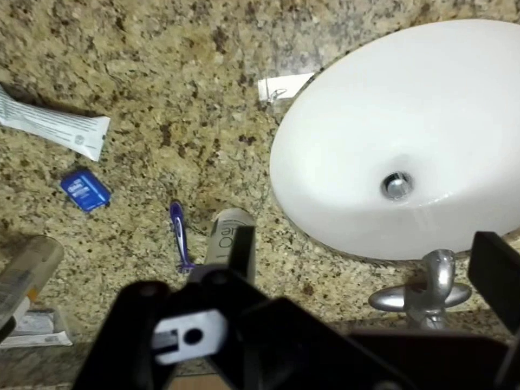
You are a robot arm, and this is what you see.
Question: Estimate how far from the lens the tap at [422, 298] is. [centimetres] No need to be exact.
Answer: 57

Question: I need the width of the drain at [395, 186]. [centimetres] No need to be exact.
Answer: 4

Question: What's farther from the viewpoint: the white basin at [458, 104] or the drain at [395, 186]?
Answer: drain

